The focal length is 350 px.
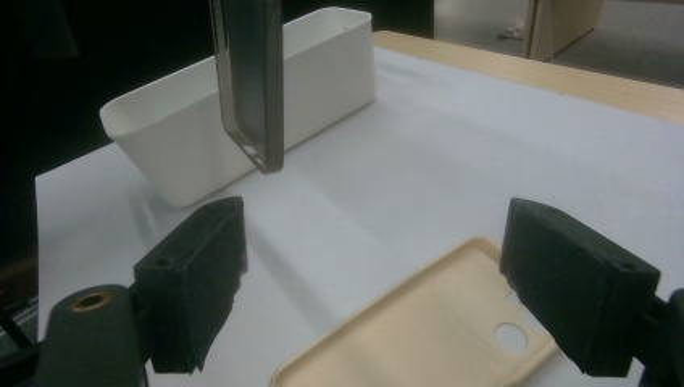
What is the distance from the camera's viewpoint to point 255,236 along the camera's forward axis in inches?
11.71

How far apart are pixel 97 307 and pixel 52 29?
0.23m

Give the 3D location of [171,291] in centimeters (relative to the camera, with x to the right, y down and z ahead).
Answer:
(-3.1, 1.8, 6.4)

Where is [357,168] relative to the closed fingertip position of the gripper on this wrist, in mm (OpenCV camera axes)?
(6, -30, 224)

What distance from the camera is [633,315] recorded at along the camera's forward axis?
6.3cm

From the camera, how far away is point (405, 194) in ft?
0.98

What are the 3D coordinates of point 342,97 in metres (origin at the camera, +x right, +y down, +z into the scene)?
(0.002, -0.106, 0.387)

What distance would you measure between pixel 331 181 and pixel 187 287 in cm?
26.6

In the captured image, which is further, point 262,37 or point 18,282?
point 18,282

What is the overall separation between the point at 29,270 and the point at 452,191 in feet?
4.75

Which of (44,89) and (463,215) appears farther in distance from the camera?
(44,89)

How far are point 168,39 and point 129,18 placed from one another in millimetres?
73

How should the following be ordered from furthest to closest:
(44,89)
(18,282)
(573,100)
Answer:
(18,282) → (44,89) → (573,100)

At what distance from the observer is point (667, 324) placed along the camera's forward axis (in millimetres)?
60

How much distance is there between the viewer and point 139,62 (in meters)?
0.72

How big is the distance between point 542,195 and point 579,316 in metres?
0.22

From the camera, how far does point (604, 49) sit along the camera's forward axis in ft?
5.66

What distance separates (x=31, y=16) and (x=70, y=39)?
0.064ft

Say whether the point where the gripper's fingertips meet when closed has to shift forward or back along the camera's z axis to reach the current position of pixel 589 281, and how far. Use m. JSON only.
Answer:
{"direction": "back", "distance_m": 0.046}

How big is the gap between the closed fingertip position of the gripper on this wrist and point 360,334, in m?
0.13

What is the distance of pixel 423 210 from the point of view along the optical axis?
281 mm

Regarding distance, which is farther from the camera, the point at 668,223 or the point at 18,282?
the point at 18,282

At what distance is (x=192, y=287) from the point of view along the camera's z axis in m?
0.07

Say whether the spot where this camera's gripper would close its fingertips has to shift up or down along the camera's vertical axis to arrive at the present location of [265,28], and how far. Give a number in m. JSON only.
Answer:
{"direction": "up", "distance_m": 0.087}

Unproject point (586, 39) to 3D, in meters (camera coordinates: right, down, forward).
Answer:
(1.289, -0.810, 1.830)

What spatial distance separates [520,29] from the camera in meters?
2.08

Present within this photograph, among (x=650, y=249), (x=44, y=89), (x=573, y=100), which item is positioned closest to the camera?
(x=650, y=249)
